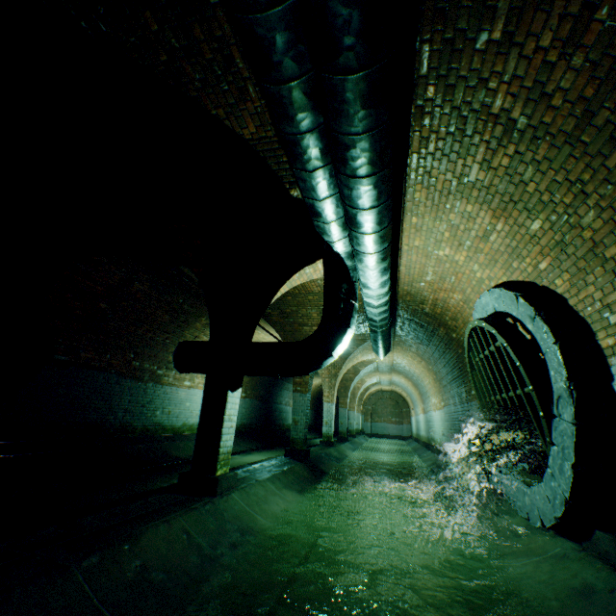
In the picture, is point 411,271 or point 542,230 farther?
point 411,271

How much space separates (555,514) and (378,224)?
3.98 meters

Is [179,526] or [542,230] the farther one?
[542,230]

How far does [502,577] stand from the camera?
3.23 meters

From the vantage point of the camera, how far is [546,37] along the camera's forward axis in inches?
92.6

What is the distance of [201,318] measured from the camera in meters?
10.7

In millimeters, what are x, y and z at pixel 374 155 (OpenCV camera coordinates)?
(615, -1402, 2830)

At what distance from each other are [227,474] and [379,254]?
398 centimetres

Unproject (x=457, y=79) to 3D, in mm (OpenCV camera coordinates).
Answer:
(1435, -2192, 2953)

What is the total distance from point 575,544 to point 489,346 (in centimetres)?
255

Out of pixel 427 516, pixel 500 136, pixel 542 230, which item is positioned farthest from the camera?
pixel 427 516

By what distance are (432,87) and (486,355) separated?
13.5ft

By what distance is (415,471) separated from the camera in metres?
10.6

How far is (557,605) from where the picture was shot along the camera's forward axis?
2686mm

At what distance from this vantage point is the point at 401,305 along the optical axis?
8.88 meters

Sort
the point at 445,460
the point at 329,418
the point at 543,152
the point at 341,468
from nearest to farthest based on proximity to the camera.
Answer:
the point at 543,152 → the point at 341,468 → the point at 445,460 → the point at 329,418

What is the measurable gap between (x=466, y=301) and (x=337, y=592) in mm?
5357

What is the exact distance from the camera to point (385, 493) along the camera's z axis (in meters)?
7.49

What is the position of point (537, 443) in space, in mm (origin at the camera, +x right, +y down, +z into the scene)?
(3118, 1837, 4184)

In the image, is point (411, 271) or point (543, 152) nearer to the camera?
point (543, 152)

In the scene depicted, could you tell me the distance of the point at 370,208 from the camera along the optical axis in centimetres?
350

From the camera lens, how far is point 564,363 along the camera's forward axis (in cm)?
337

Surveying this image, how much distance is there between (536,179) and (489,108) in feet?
2.97
